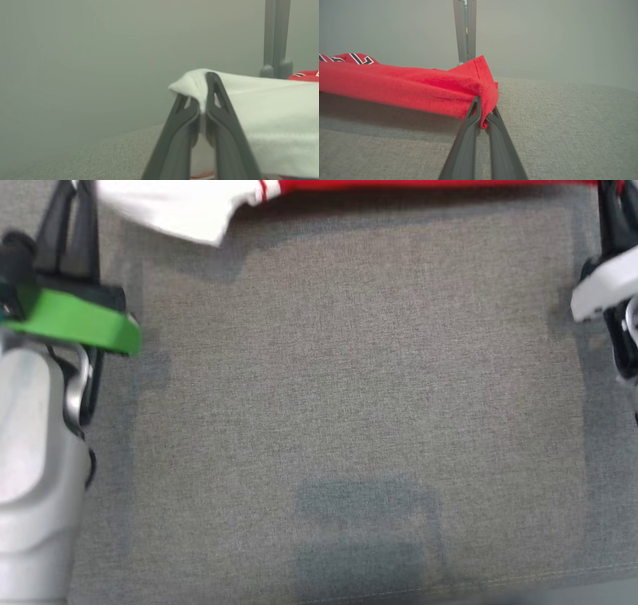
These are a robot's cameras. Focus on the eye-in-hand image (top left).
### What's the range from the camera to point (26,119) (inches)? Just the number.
23.8

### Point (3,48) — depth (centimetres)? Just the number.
50.2

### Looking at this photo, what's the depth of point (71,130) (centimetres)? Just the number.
63.5

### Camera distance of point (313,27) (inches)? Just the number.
21.1

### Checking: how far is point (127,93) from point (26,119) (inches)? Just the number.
9.9

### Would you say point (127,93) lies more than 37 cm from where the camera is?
Yes

